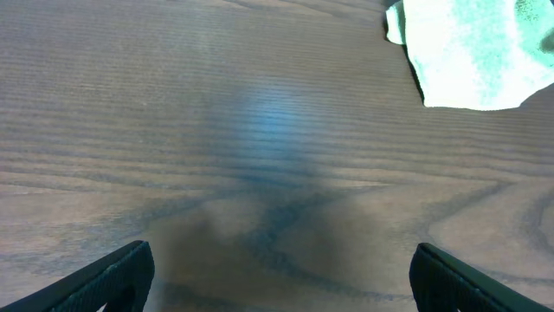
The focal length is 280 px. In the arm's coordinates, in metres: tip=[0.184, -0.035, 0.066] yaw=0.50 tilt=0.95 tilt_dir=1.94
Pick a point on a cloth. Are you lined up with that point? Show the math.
Cloth: pixel (479, 42)
Where the gripper would land, going straight down: (252, 275)
Gap right in the picture ≈ 0.202 m
Gap up in the picture ≈ 0.203 m
Picture right, in the arm's axes = (cos(yaw), sin(yaw)) = (cos(0.50), sin(0.50)) = (0.878, 0.479)
Picture up, in the arm's axes = (-sin(yaw), cos(yaw)) = (-0.479, 0.878)
Move = gap right * picture right + gap up * picture up = 0.202 * (0.878, 0.479) + 0.203 * (-0.479, 0.878) = (0.080, 0.275) m
Target = tip + move = (0.184, -0.035) + (0.080, 0.275) = (0.264, 0.240) m
Length of the move = sqrt(0.080^2 + 0.275^2) = 0.286 m
Lined up (within 0.02 m)? 0.286 >= 0.02, so no
